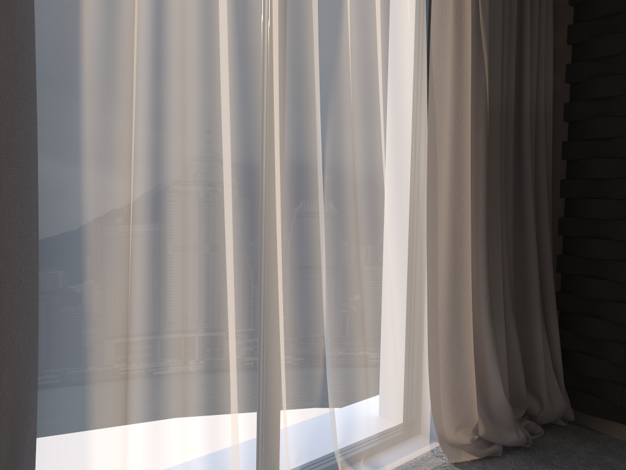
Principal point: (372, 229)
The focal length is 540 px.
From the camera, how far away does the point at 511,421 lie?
2.46 meters

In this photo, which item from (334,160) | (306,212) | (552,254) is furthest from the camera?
(552,254)

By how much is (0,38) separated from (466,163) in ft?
5.62

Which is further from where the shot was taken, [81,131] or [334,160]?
[334,160]

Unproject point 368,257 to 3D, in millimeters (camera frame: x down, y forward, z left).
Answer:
(110, 2093, 13)

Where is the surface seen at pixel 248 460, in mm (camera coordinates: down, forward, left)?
(762, 1776, 409)

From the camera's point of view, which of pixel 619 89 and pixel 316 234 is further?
pixel 619 89

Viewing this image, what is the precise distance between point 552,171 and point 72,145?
7.89ft

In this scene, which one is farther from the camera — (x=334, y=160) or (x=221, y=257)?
(x=334, y=160)

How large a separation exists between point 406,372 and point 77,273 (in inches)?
55.4

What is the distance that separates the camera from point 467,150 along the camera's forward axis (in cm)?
236

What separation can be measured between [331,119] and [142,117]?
662mm

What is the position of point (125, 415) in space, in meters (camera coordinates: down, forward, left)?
(0.50, 1.44, 0.66)

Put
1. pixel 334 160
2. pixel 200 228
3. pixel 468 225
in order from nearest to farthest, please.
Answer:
pixel 200 228, pixel 334 160, pixel 468 225

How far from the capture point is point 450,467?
2.36 metres

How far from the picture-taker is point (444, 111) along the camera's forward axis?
2.29 m

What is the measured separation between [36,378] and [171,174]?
59 cm

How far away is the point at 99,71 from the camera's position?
4.42ft

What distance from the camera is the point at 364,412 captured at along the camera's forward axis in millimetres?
2082

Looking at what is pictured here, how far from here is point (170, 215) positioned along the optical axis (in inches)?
58.1

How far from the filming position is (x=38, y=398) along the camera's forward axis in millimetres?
1300

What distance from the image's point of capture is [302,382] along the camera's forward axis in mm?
1897

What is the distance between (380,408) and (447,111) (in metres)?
1.28
